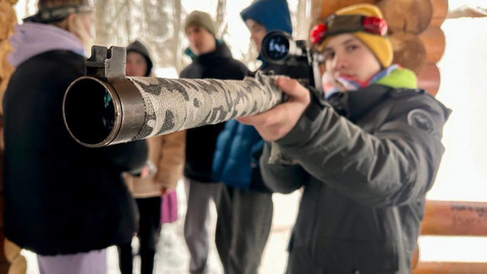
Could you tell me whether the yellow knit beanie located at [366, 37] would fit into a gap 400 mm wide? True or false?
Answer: true
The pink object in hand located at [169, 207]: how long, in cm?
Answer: Approximately 16.4 cm.
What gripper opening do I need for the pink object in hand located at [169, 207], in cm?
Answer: 8.4 cm
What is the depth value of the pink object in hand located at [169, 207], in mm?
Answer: The pink object in hand located at [169, 207] sits about 1889 mm away.
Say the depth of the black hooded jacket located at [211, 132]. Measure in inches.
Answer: About 70.7 in.
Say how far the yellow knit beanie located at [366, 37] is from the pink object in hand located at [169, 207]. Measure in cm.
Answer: Estimated: 124.0 cm.
